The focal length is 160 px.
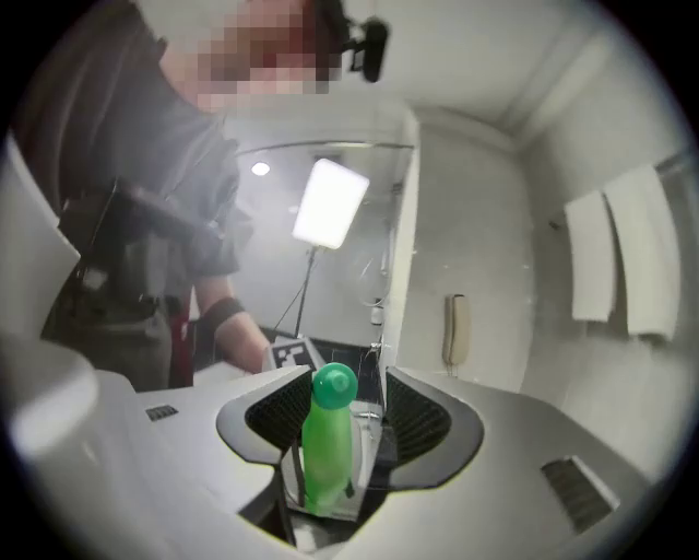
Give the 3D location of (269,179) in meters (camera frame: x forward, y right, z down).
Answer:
(1.290, -0.764, -0.941)

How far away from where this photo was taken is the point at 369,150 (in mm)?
876

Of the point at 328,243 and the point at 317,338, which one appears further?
the point at 317,338

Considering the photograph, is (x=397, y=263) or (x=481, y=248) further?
(x=397, y=263)

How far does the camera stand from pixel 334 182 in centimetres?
75.5

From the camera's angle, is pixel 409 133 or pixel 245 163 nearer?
pixel 409 133

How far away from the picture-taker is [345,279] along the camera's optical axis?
1236 millimetres

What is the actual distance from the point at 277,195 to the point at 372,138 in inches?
41.30

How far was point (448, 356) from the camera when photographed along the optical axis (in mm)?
445

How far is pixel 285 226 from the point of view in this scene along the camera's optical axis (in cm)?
136.8

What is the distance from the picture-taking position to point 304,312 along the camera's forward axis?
1.286m

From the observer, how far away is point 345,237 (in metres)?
1.211

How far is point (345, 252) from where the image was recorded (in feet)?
4.013

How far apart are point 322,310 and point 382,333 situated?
0.538 metres

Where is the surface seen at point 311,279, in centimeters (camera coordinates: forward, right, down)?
(128.6, -31.9, -1.9)

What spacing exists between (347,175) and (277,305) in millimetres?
1108
